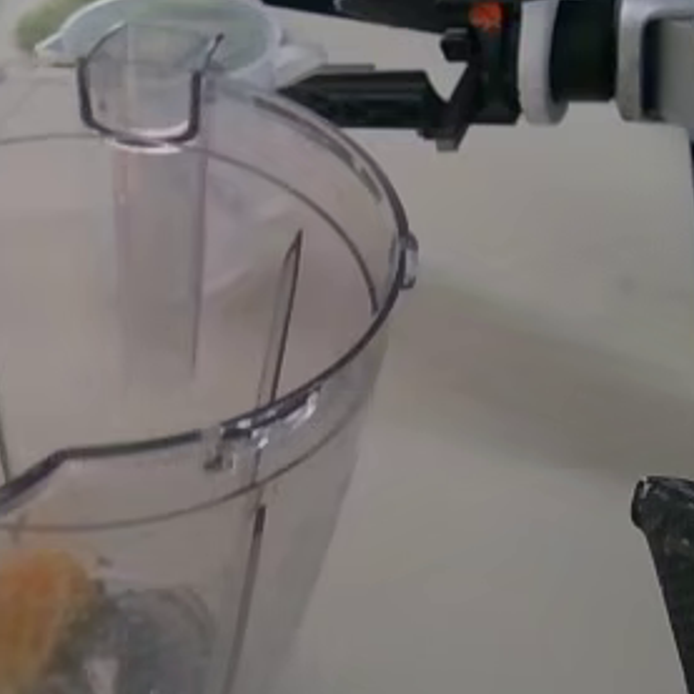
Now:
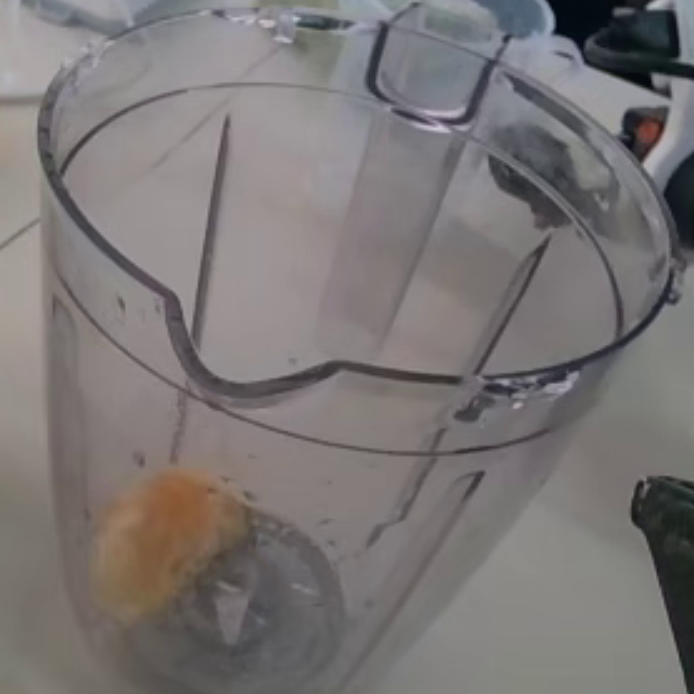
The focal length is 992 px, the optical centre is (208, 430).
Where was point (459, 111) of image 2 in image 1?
[182, 127]
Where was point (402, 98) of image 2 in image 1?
[125, 127]
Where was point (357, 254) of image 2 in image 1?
[130, 287]
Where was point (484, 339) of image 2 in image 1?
[272, 345]
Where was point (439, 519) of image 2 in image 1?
[244, 559]
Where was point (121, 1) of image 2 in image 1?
out of view
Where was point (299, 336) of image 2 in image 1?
[101, 381]
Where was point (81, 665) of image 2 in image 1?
out of view
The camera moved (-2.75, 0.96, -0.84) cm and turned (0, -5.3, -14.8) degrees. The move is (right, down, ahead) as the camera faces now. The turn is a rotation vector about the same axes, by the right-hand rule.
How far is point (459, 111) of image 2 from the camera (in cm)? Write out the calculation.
In image 1: (182, 127)
Lens distortion: small
Without the rotation = (182, 127) rotated by (0, 5.3, 14.8) degrees = (352, 141)
Shift in x = 352 − 459 = -107 px
Pixels from centre = 352 − 208 = 144 px
Depth = (focal length × move right − pixels from centre × move ahead) ÷ shift = (992 × (-2.75) − 144 × (-0.84)) ÷ (-107) = (-2728 − (-120.96)) ÷ (-107) = -2607.04 ÷ (-107) = 24.4 cm
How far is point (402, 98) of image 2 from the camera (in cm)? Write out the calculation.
In image 1: (125, 127)
Lens distortion: small
Without the rotation = (125, 127) rotated by (0, 5.3, 14.8) degrees = (296, 128)
Shift in x = 296 − 402 = -106 px
Pixels from centre = 296 − 208 = 88 px
Depth = (focal length × move right − pixels from centre × move ahead) ÷ shift = (992 × (-2.75) − 88 × (-0.84)) ÷ (-106) = (-2728 − (-73.92)) ÷ (-106) = -2654.08 ÷ (-106) = 25.0 cm
